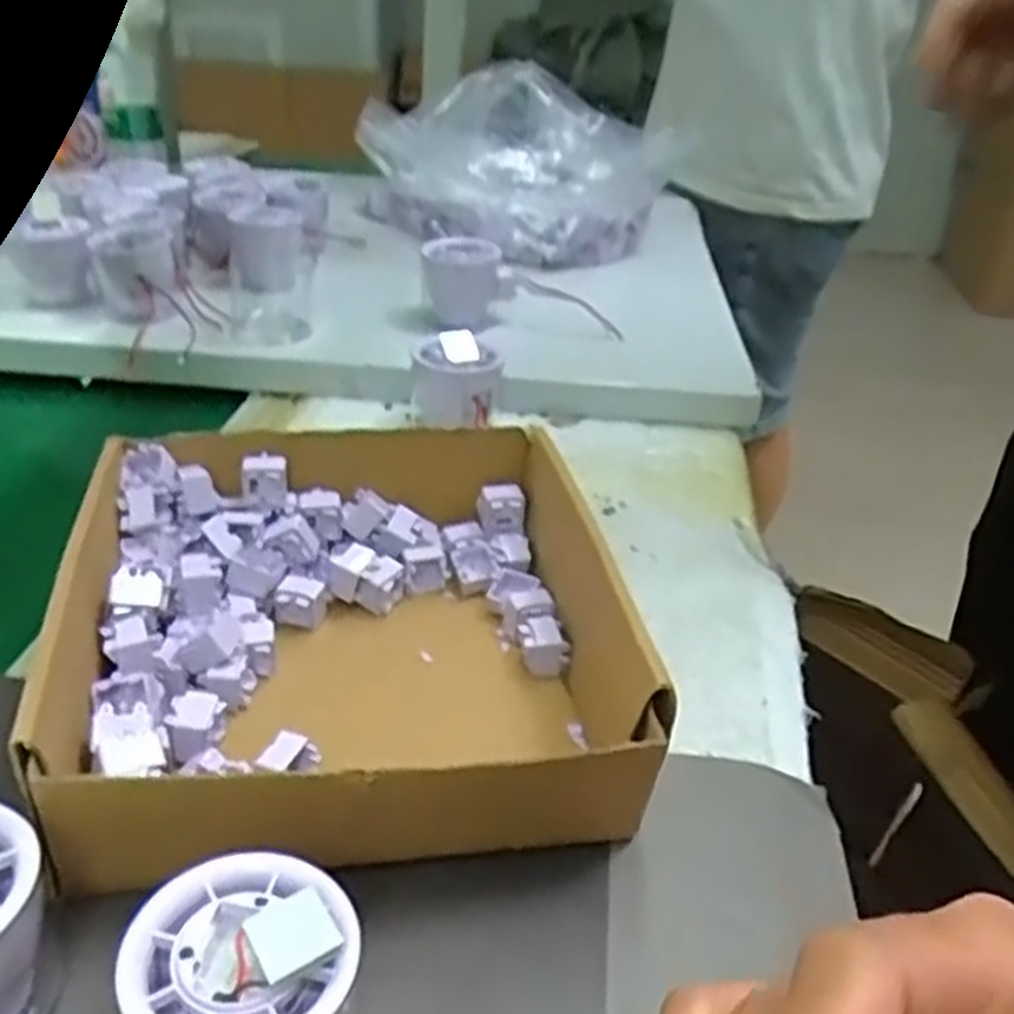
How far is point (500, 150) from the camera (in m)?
0.774
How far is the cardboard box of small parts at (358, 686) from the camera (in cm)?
38.2
